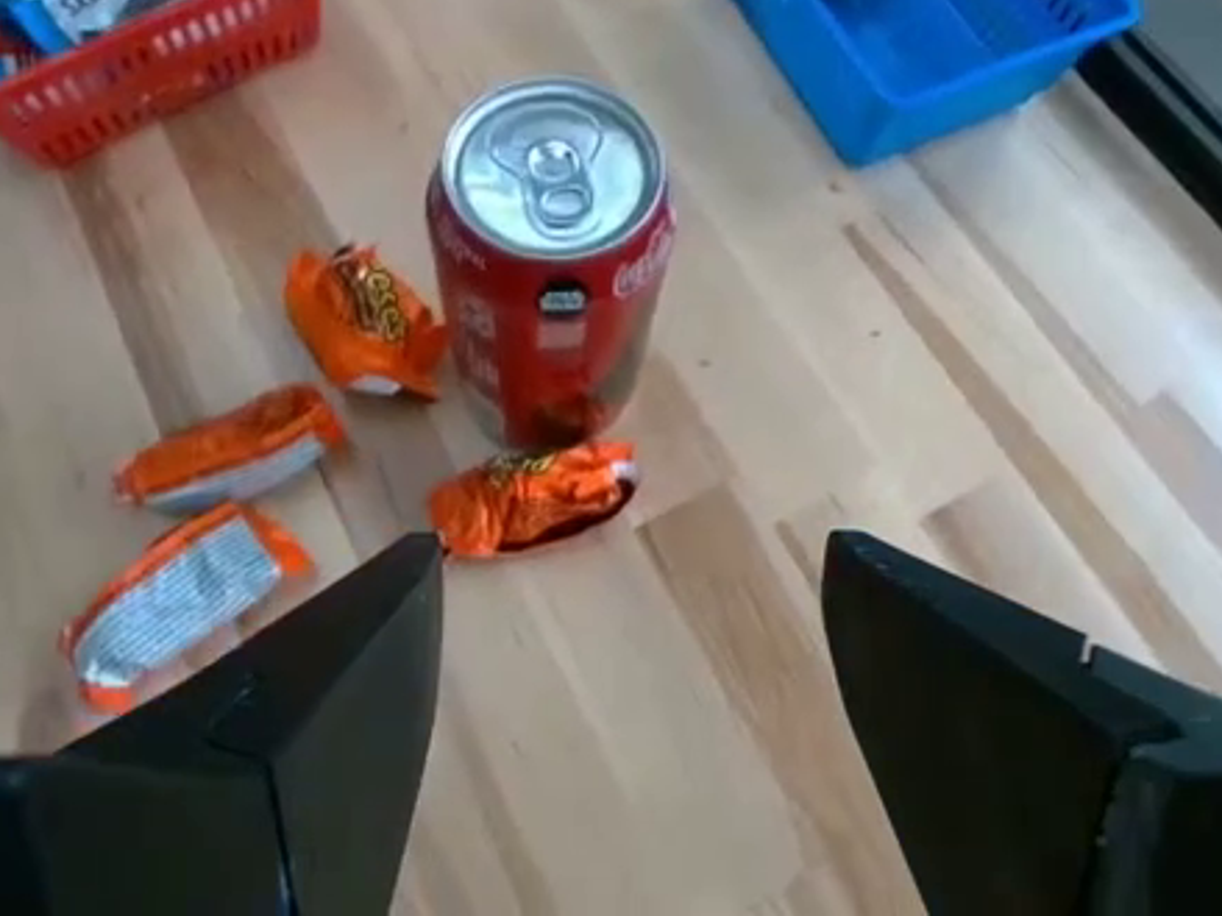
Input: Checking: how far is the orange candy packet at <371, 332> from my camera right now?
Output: 31.0cm
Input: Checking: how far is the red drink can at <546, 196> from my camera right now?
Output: 21.8cm
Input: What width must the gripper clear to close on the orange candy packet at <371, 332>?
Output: 4.1cm
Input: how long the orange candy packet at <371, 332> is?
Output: 7.2cm
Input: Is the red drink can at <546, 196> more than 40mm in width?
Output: Yep
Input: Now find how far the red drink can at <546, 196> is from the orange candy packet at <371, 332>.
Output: 11.3cm
